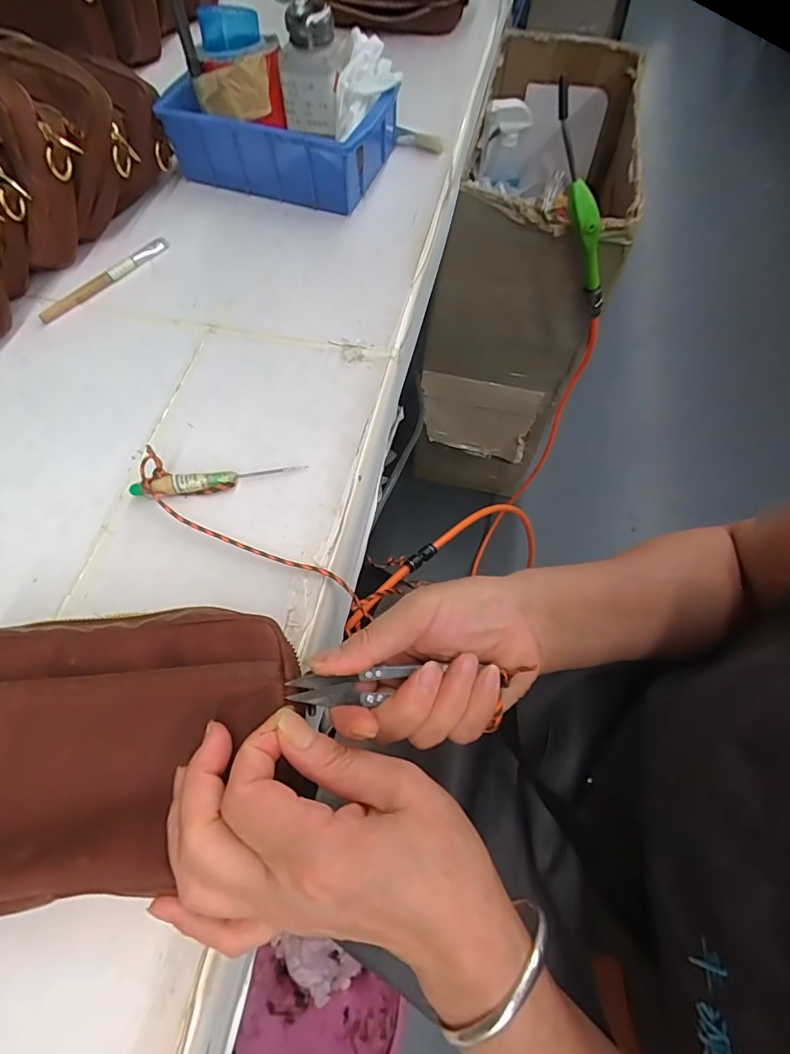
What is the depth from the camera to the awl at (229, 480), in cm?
33.9
